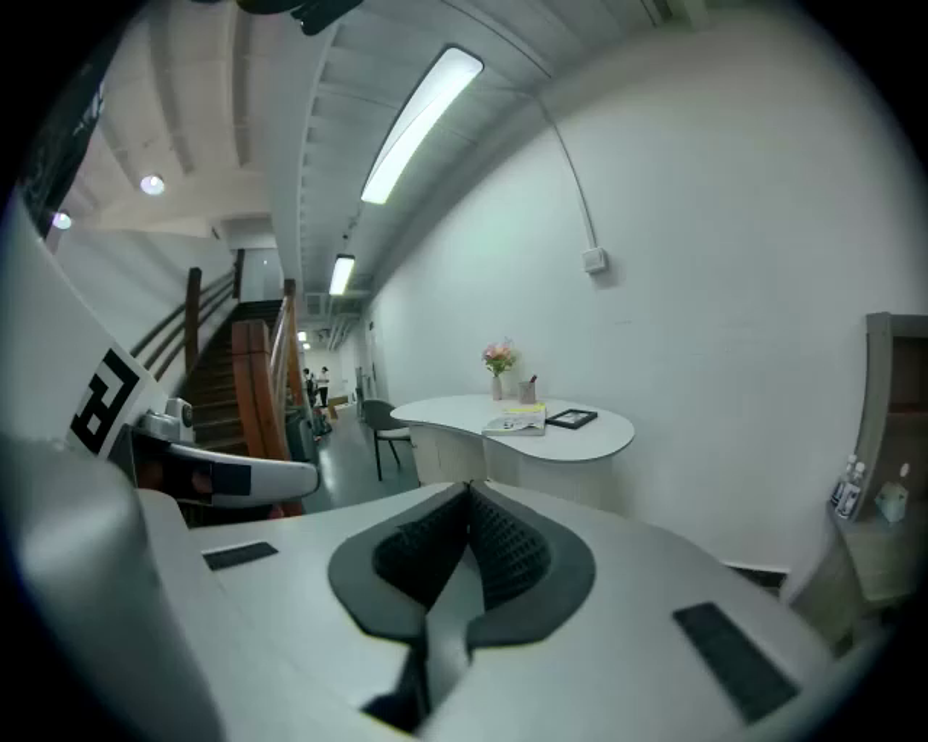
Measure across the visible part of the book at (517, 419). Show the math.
Real size ≈ 17.7 cm
Endpoints: (493, 419), (544, 419)
Size in the image = 544 − 493 = 51 px
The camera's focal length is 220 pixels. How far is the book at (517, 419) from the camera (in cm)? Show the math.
Depth = focal length × real size ÷ size in the image = 220 × 17.7 ÷ 51 = 76.4 cm
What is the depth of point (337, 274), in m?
2.484
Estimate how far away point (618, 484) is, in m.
0.810
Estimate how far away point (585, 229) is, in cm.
80.1
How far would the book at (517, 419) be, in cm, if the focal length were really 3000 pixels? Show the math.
Depth = focal length × real size ÷ size in the image = 3000 × 17.7 ÷ 51 = 1041.2 cm
